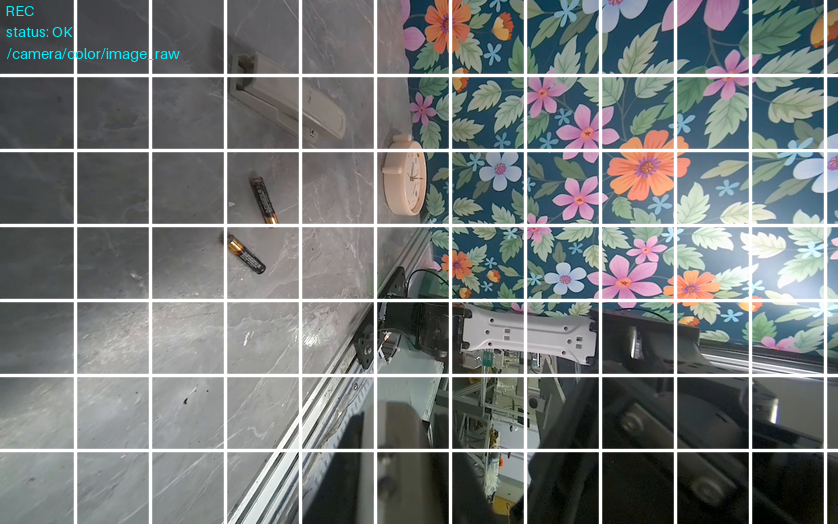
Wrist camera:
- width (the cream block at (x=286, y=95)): 4.5 centimetres
